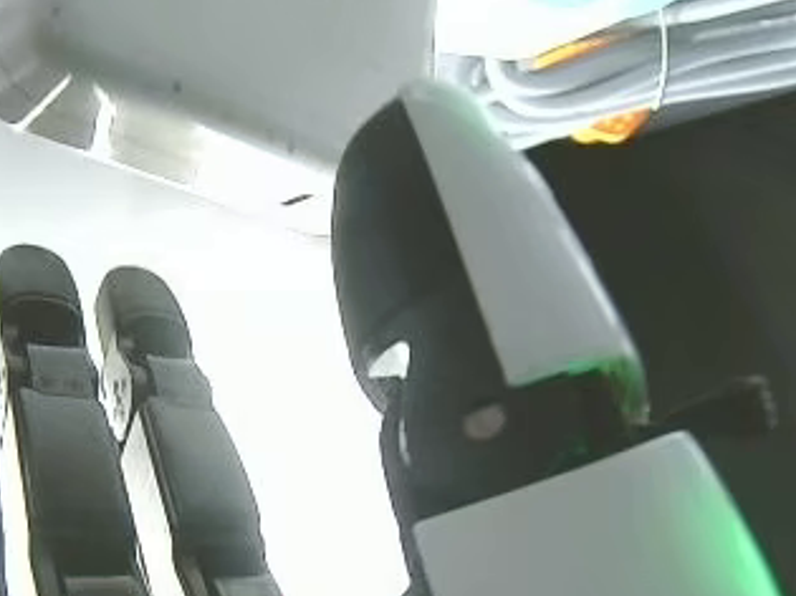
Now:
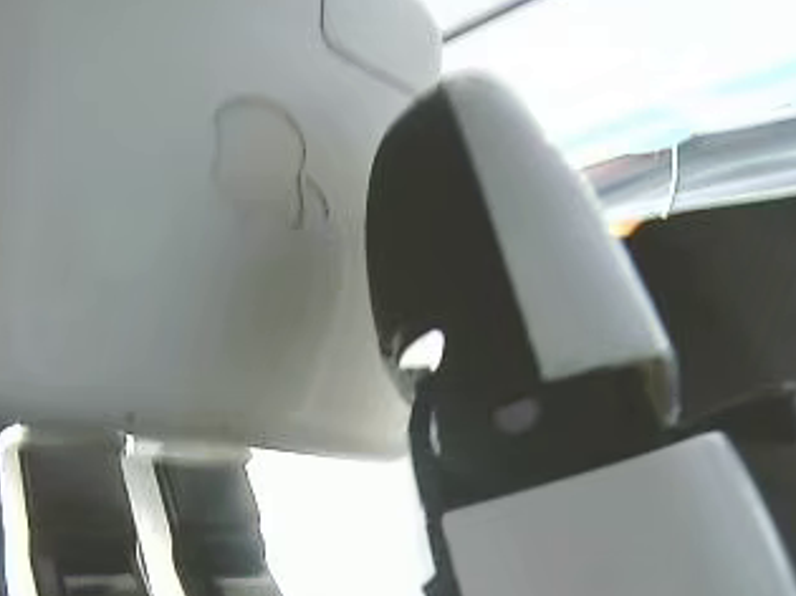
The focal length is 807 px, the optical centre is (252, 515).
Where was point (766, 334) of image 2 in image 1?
[759, 278]
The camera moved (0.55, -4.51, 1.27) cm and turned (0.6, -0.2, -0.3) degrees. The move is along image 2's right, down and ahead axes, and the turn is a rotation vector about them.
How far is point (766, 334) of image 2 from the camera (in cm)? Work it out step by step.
In image 1: (759, 278)
Lens distortion: too large to triangulate
Depth by eye ≈ 72.4 cm
